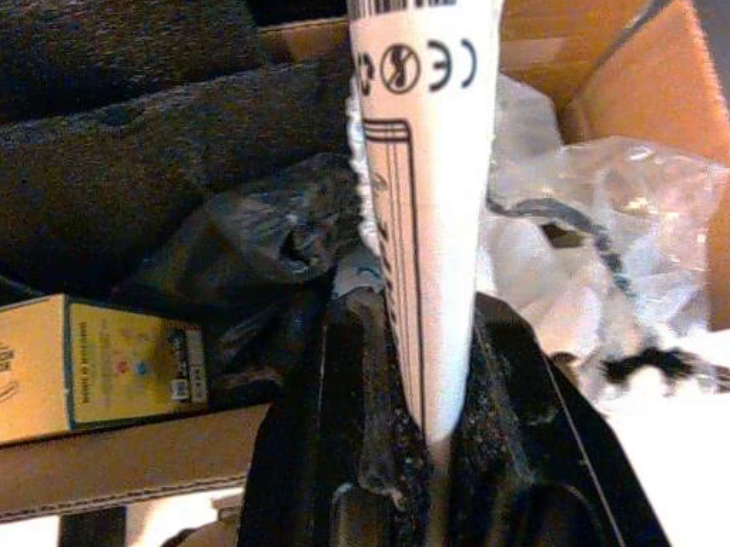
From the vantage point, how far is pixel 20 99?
26.3 centimetres

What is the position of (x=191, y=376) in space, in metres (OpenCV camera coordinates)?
(-0.126, 0.075, 0.421)

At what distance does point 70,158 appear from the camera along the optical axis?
0.26 meters

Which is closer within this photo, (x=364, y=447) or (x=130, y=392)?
(x=364, y=447)

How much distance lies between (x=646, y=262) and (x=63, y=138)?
0.838 feet

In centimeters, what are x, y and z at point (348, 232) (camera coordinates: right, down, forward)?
(-0.9, -2.3, 32.0)

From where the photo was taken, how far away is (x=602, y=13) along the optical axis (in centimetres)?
30.0

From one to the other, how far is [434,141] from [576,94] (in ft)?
1.17

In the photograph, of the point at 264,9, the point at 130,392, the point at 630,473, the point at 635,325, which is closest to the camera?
the point at 630,473

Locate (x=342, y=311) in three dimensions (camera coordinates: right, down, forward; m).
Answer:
(-0.003, 0.005, 0.080)

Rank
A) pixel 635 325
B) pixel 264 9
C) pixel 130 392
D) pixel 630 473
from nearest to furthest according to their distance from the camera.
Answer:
pixel 630 473
pixel 635 325
pixel 264 9
pixel 130 392

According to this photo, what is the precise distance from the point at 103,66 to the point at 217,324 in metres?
0.23

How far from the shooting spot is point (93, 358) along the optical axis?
12.95 inches

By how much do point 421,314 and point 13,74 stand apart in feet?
0.87

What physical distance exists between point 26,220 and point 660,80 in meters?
0.34

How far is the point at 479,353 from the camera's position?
7.3 cm

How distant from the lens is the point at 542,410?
66 millimetres

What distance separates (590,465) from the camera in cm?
6.2

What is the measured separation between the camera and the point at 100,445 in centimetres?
30.1

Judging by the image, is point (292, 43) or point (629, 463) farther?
point (292, 43)

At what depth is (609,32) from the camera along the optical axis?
1.043 ft

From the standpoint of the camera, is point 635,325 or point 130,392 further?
point 130,392

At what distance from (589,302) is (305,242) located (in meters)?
0.14
